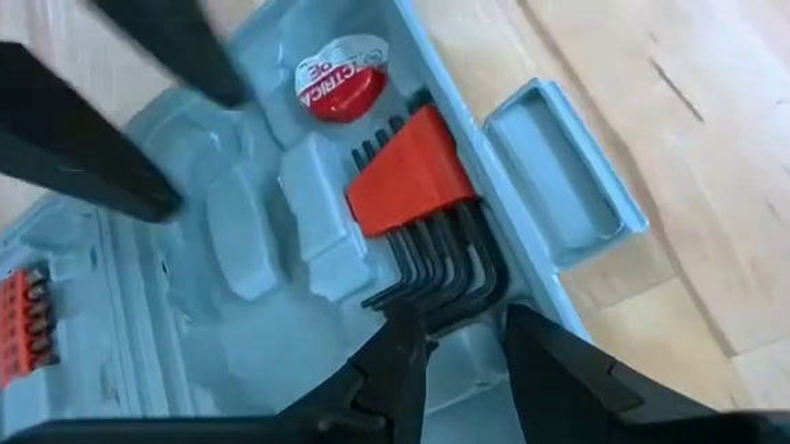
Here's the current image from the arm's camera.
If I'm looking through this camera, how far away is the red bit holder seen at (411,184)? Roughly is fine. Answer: about 12 cm
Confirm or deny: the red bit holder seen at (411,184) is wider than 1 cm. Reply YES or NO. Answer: YES
